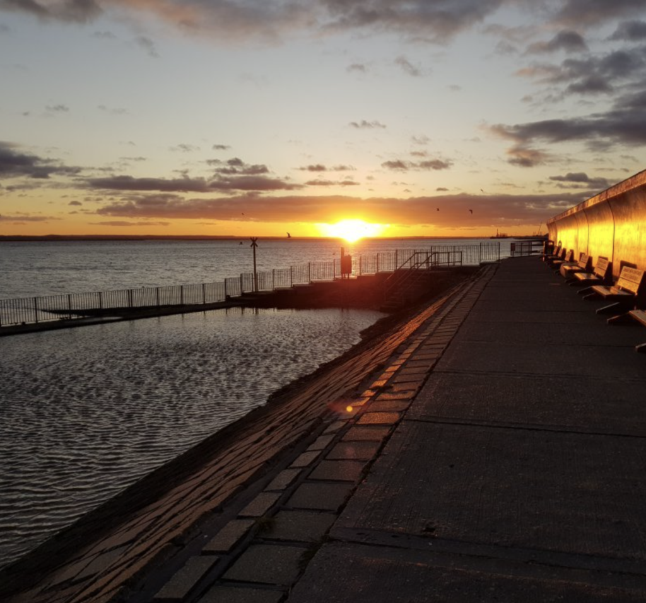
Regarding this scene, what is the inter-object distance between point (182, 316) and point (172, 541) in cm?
2703

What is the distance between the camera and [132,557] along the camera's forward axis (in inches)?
156

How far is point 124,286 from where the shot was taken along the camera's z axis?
76.9m

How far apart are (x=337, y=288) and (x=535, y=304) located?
23717 millimetres

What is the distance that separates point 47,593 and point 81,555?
3.41ft

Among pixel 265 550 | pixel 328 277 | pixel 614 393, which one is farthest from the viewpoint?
pixel 328 277

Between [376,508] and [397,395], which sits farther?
[397,395]

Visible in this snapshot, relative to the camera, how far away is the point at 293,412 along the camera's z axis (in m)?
8.44

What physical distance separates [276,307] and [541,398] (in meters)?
29.2

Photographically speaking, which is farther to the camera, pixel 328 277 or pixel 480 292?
pixel 328 277

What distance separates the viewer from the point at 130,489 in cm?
796

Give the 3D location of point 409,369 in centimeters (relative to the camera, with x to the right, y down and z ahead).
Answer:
(113, 88, 760)

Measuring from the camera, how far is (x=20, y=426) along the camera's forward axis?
1112 centimetres

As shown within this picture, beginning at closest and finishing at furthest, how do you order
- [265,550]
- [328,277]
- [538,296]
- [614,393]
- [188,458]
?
[265,550] → [614,393] → [188,458] → [538,296] → [328,277]

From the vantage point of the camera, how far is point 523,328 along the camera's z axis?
10562 mm

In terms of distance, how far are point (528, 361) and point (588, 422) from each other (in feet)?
8.64

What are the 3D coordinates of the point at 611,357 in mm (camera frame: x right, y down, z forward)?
(3873, 758, 7820)

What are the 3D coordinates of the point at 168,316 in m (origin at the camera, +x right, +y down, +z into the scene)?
(-7.93, 0.76, 29.97)

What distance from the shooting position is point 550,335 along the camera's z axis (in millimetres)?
9680

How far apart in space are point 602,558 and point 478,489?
94 centimetres

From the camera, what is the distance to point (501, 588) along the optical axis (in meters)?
2.73

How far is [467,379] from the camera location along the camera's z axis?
22.3 feet

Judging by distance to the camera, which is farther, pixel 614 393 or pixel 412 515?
pixel 614 393
